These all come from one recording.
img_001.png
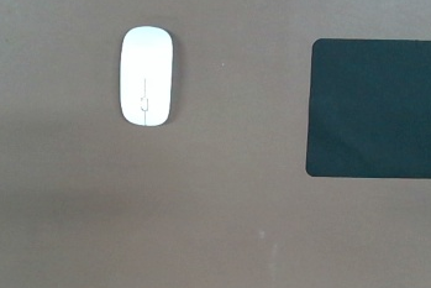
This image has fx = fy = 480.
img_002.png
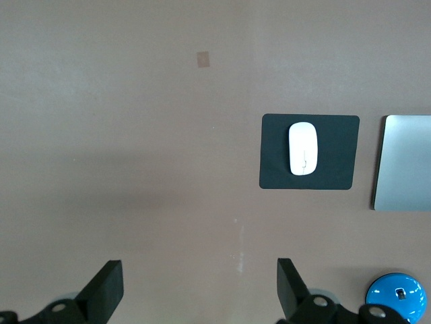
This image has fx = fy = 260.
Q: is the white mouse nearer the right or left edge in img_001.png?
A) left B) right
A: A
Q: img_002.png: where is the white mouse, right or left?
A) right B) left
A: A
